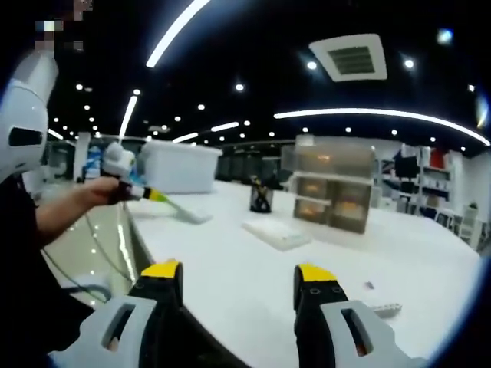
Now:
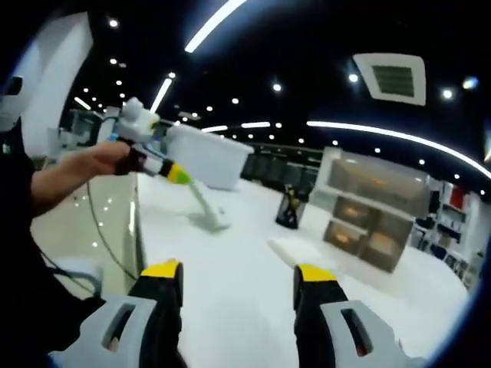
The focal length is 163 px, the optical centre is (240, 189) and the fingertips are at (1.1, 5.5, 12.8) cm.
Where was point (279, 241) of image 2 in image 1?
[253, 224]
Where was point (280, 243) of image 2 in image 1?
[254, 226]
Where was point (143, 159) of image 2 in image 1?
[129, 187]
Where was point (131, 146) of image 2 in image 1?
[119, 180]
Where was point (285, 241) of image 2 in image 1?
[258, 223]
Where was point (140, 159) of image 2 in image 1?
[127, 188]
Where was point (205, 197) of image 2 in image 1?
[183, 207]
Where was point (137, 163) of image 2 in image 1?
[125, 192]
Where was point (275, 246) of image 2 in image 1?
[250, 228]
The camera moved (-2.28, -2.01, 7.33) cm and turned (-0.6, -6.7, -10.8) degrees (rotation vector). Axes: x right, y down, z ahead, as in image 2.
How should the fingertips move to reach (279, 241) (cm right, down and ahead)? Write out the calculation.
Same point in image 1: (253, 224)
Lens distortion: too large to triangulate
Estimated depth ≈ 30.3 cm
Right of the camera ≈ 7.6 cm
Down from the camera ≈ 10.4 cm
From the fingertips = (right, down, depth) - fingertips = (7.6, 10.4, 30.3) - (1.1, 5.5, 12.8) = (6.5, 4.9, 17.5) cm
Between the fingers? no
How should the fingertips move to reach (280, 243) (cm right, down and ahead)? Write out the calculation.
Same point in image 1: (254, 226)
Lens distortion: too large to triangulate
Estimated depth ≈ 29.8 cm
Right of the camera ≈ 7.7 cm
Down from the camera ≈ 10.5 cm
From the fingertips = (right, down, depth) - fingertips = (7.7, 10.5, 29.8) - (1.1, 5.5, 12.8) = (6.6, 5.0, 17.0) cm
Between the fingers? no
